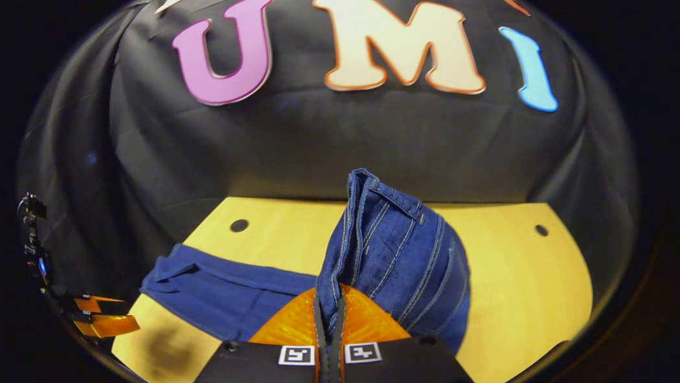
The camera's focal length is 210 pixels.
Q1. Can you tell me which is farther away, pixel column 313, row 120 or pixel column 325, row 185?
A1. Pixel column 325, row 185

Q2. Can you tell me which is farther away, pixel column 183, row 216 or pixel column 302, row 337?
A2. Pixel column 183, row 216

Q3. Can you tell me which is farther away, pixel column 236, row 89 or pixel column 506, row 186?
A3. Pixel column 506, row 186

Q4. Give me the depth of pixel column 489, row 187.
A4. 18.6 inches

Q5. Can you measure pixel column 302, row 337 to pixel column 489, row 187?
A5. 23.7 inches

